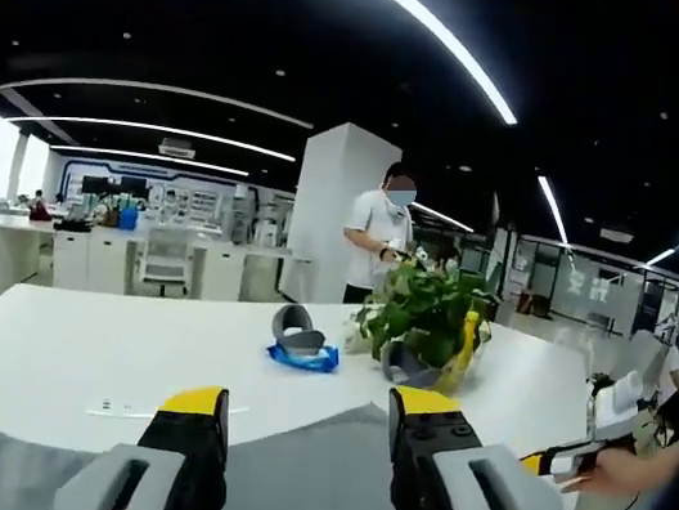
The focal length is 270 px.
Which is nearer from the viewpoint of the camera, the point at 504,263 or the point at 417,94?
the point at 504,263

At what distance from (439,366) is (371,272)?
1.08m

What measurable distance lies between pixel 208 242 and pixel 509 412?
9.511 feet

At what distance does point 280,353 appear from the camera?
1.997 feet

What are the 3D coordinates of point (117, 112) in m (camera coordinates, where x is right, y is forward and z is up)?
(-3.838, 3.110, 2.606)

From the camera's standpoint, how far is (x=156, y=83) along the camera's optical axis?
2.52 m

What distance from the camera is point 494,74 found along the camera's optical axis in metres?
1.82

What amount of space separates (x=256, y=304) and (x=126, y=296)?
51.1 cm

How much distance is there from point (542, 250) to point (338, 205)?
552.4 cm

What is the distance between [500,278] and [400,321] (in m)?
1.50

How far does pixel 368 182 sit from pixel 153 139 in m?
4.68

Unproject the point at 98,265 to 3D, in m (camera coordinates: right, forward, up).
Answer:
(-2.151, 1.731, -0.071)

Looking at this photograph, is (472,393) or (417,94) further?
(417,94)

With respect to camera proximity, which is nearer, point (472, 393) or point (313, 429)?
point (313, 429)

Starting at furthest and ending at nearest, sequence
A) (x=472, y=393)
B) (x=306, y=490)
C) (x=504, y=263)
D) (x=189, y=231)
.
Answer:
(x=189, y=231) → (x=504, y=263) → (x=472, y=393) → (x=306, y=490)

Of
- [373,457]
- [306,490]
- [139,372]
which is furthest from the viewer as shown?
[139,372]

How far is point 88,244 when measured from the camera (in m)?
1.65

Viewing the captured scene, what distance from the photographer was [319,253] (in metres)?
3.40

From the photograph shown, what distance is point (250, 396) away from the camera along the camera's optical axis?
442 millimetres

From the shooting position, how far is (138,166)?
448.4 centimetres

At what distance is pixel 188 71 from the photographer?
7.867ft

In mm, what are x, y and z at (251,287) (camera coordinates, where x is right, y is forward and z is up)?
(-1353, 4024, -501)

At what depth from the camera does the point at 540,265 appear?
5.44m
